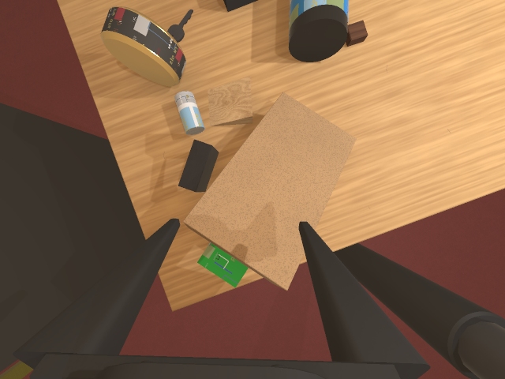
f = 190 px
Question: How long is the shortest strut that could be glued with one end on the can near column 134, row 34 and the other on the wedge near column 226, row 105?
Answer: 3.7 centimetres.

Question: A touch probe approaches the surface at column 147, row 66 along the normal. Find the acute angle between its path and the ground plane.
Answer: 0°.

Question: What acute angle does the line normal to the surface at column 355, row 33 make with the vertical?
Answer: 1°.

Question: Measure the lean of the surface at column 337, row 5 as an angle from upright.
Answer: 70°.

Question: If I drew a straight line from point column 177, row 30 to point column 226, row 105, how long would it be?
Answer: 13.4 centimetres.

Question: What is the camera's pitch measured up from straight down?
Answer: 1°.

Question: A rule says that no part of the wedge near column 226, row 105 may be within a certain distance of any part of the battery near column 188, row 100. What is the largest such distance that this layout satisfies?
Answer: 1.0 centimetres.

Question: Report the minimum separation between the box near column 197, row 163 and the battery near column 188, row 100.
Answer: 2.1 centimetres.

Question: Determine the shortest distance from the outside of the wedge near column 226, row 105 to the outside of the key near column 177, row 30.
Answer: 8.1 centimetres.

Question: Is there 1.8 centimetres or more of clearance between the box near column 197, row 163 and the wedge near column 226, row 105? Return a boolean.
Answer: True

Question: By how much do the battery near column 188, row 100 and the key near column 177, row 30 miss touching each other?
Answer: 8.4 centimetres.

